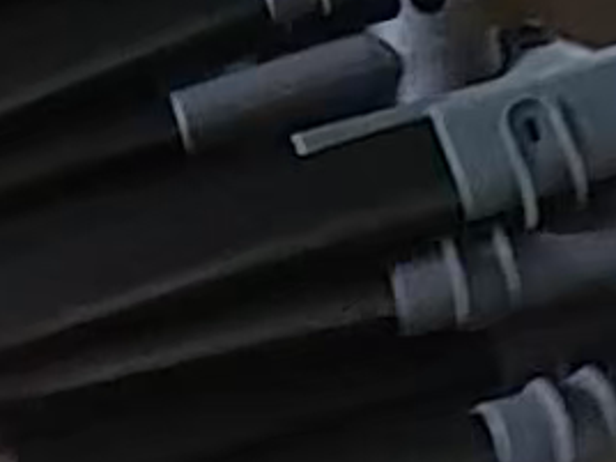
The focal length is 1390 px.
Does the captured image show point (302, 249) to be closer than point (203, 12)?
Yes

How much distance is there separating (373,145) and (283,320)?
0.088m

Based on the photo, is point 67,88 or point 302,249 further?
point 67,88

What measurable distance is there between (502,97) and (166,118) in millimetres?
160

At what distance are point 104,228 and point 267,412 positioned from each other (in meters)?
0.113

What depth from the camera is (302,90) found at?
0.675 meters

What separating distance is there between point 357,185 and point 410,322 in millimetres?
66

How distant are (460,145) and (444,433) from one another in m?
0.131

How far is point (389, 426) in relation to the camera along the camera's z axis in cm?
65.1

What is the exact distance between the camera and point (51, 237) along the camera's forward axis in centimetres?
64.0

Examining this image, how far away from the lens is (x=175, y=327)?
24.44 inches

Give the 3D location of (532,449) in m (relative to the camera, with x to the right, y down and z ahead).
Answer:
(0.100, 0.098, 0.629)

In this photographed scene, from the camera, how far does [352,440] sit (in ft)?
2.105

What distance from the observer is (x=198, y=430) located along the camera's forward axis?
634 mm

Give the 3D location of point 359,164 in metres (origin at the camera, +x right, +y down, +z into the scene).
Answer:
(0.023, -0.030, 0.630)

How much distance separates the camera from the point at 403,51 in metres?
0.677

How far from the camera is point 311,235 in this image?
2.027 feet

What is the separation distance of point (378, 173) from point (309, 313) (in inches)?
2.75

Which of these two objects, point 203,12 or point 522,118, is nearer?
point 522,118

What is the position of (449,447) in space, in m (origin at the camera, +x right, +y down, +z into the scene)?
(0.063, 0.097, 0.629)

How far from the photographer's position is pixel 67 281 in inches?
24.50
